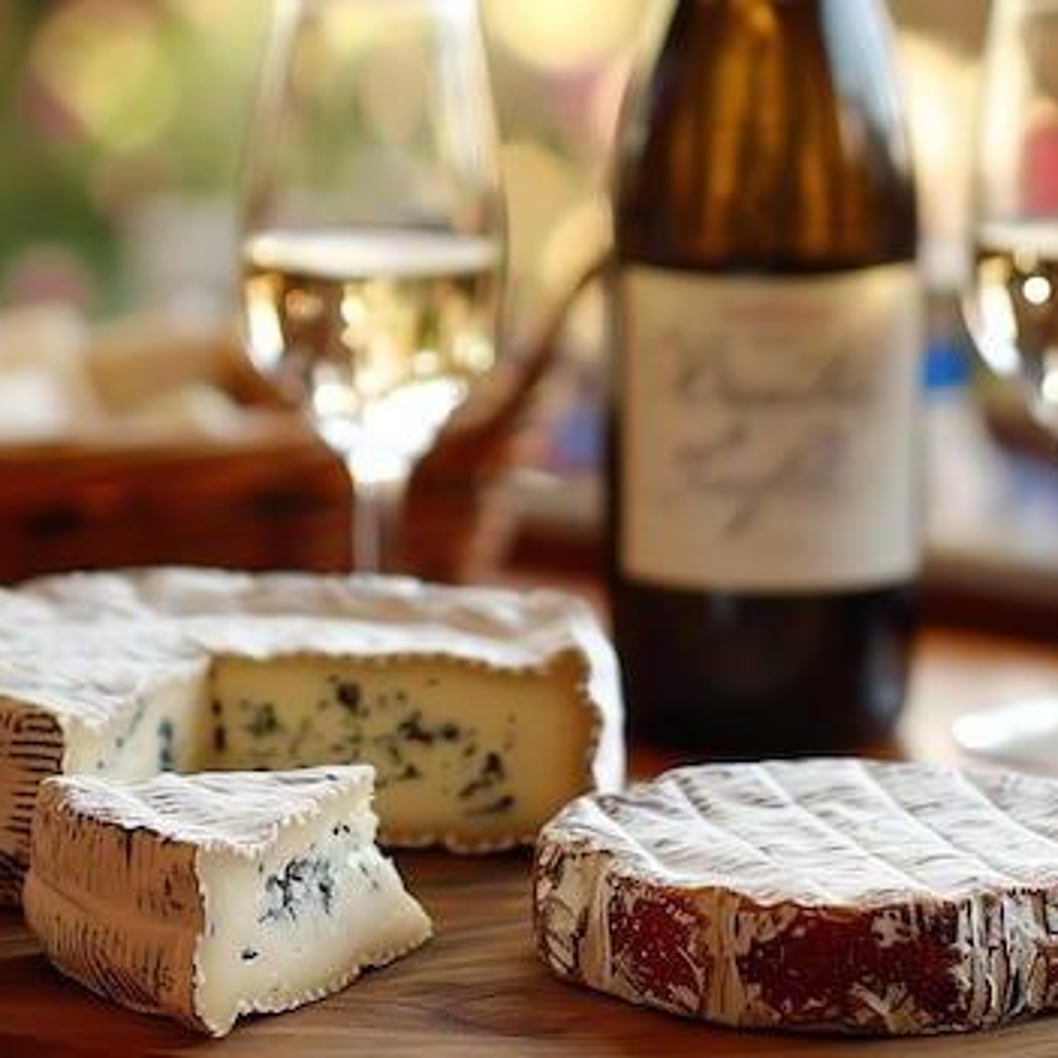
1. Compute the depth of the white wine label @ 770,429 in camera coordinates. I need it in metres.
About 1.056 metres
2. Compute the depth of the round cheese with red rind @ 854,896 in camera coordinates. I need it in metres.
About 0.831 metres
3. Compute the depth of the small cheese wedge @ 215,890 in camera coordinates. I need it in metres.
About 0.839 metres
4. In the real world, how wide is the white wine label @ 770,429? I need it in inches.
About 3.0 inches
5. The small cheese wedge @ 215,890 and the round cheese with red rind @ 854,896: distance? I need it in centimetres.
About 12.3 centimetres
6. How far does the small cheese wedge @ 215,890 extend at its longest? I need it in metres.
About 0.077 metres
